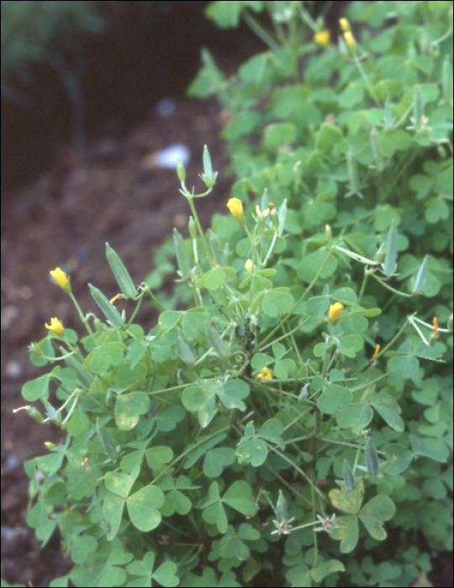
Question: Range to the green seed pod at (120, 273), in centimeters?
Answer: about 23.2 cm

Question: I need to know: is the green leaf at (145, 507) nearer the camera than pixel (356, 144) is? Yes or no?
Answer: yes

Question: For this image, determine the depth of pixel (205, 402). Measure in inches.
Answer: about 8.8 in

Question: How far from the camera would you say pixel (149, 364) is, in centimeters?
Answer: about 23.9 cm

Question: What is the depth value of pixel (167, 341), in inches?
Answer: about 9.3 in

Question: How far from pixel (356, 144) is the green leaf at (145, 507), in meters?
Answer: about 0.142 m

